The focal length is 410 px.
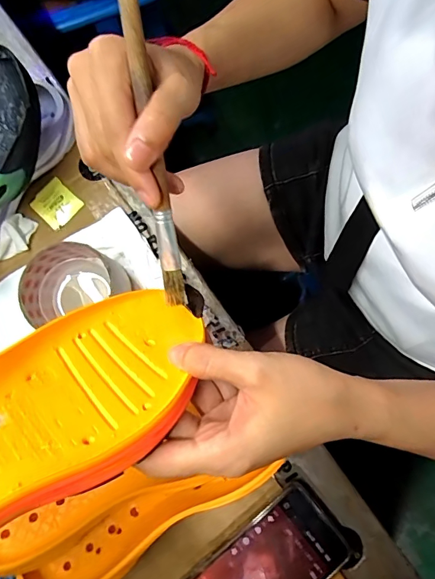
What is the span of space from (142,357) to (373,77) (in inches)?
8.83

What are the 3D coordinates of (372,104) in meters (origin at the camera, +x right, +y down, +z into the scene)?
(0.099, -0.118, 0.254)

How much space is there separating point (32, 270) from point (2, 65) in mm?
190

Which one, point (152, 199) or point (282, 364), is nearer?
point (282, 364)

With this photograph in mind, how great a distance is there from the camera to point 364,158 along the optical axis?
27.3 centimetres

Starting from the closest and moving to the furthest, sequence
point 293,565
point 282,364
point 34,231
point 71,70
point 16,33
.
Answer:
point 282,364 < point 71,70 < point 293,565 < point 34,231 < point 16,33

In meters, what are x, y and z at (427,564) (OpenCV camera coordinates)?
(0.532, 0.695, 1.032)

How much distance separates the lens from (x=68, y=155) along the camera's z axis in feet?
1.408

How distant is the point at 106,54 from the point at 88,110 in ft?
0.110

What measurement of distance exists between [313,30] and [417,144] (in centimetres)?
18.1

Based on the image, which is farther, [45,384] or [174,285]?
[174,285]

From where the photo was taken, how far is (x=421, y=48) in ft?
0.729

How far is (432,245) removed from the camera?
25.1cm

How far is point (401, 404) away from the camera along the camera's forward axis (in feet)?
0.765

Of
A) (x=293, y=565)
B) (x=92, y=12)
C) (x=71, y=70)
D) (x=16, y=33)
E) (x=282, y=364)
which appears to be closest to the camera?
(x=282, y=364)

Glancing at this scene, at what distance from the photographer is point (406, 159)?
0.252 m

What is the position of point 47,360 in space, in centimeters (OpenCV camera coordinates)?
(-9.5, 4.0, 23.1)

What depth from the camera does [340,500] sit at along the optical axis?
366 millimetres

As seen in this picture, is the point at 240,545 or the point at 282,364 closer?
the point at 282,364

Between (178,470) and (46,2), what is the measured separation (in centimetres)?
86.2

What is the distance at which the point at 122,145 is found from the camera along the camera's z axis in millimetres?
222

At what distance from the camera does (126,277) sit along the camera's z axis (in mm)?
399
